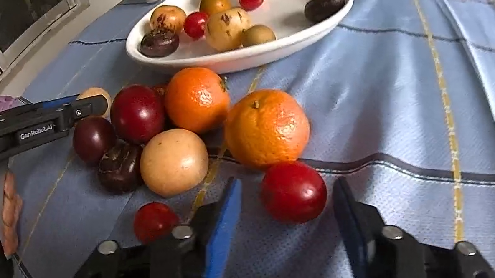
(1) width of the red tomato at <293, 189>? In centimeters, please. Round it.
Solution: 3
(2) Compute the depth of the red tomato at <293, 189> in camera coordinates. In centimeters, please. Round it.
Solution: 11
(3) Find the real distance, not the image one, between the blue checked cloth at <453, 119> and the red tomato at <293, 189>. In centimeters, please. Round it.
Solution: 13
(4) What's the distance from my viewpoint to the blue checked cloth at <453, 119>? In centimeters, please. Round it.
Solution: 16
